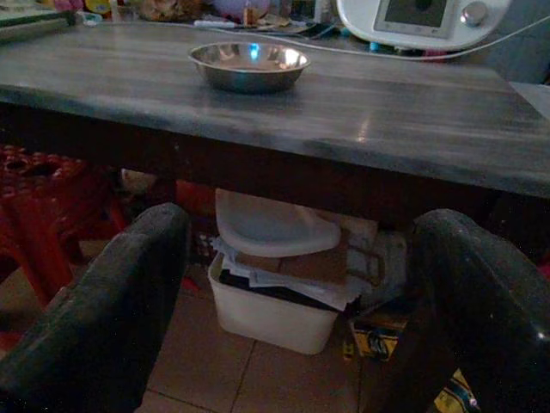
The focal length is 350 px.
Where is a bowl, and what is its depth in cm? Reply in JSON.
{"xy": [253, 73], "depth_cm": 34.7}
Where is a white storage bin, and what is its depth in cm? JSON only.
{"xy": [296, 327], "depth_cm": 79.9}
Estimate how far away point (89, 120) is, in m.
0.359
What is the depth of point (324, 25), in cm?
67.1
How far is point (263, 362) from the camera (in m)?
0.842
